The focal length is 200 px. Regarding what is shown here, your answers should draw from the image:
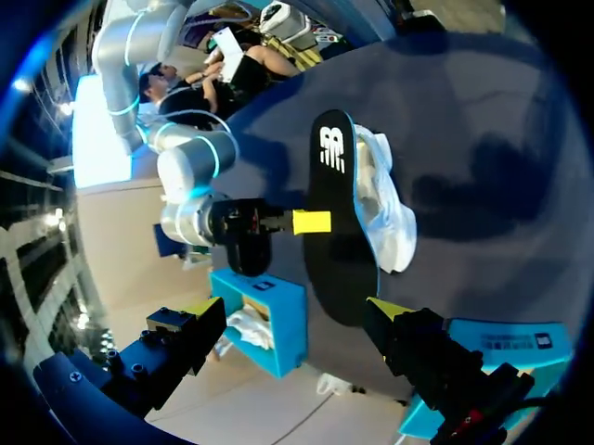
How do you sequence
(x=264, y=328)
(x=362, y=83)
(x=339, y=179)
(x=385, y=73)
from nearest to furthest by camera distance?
(x=339, y=179), (x=385, y=73), (x=362, y=83), (x=264, y=328)

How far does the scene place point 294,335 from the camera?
1.741ft

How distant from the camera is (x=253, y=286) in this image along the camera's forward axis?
0.57 m

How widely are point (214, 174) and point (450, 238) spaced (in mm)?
487

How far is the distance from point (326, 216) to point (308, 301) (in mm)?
417

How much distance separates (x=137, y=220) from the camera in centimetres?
165.2

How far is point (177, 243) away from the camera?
155.3 centimetres

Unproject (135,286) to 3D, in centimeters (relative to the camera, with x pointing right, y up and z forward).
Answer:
(-194.8, -73.7, 172.9)

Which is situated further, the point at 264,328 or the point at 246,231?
the point at 264,328

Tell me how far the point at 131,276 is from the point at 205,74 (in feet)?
7.46

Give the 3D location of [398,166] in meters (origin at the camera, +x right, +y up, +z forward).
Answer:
(0.205, 0.120, 0.339)

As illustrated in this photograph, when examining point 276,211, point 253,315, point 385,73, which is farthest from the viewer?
point 253,315

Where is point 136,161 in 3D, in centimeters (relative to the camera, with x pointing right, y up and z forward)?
(-165.3, 68.0, 146.9)

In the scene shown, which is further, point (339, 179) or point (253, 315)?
point (253, 315)

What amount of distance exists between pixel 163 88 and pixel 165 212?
122.6 centimetres

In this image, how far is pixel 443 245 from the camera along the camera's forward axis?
0.975 ft

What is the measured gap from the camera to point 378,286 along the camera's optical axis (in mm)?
188

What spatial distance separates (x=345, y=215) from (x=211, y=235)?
0.709ft

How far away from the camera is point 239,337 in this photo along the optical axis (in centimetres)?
69.6

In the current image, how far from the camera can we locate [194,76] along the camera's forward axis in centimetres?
107.5

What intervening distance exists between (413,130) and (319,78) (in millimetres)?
292

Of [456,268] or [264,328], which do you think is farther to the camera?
[264,328]

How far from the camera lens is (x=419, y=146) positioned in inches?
11.81
